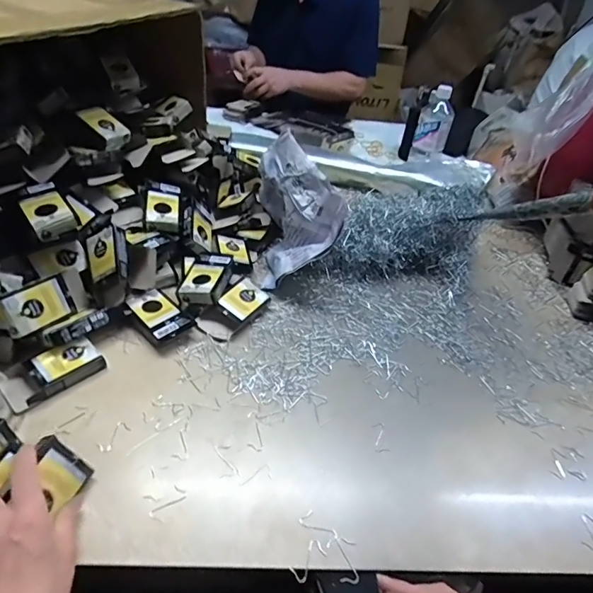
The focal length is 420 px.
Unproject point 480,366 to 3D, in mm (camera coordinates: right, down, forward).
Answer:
(245, 94, 560)

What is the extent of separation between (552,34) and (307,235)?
2369 millimetres

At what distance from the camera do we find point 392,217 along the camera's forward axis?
25.80 inches

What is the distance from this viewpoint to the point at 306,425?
466mm

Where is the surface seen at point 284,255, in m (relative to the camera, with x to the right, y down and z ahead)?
(-0.018, -0.063, 0.635)

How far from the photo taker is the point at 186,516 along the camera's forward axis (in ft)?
1.271

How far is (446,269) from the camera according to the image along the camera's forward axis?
0.686m

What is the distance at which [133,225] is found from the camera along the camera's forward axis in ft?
2.070

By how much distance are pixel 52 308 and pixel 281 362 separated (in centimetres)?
28.0

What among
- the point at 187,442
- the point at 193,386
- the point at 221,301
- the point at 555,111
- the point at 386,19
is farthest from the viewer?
the point at 386,19

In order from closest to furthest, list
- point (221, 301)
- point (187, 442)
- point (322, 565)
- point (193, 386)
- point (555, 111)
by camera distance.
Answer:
point (322, 565)
point (187, 442)
point (193, 386)
point (221, 301)
point (555, 111)

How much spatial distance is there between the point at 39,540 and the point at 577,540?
0.471 m

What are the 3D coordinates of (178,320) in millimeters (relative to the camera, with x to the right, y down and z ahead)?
(-154, 31, 549)

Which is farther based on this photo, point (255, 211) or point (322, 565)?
point (255, 211)

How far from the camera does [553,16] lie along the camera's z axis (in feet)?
6.806

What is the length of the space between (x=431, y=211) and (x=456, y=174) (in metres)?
0.279

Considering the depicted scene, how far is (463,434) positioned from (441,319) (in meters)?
0.186

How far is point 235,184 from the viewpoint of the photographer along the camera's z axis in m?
0.785

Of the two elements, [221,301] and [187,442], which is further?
[221,301]

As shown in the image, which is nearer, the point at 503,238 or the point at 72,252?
the point at 72,252

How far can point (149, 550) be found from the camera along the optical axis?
1.193ft

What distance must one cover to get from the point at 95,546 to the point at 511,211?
2.002ft

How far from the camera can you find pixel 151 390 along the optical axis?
1.592ft
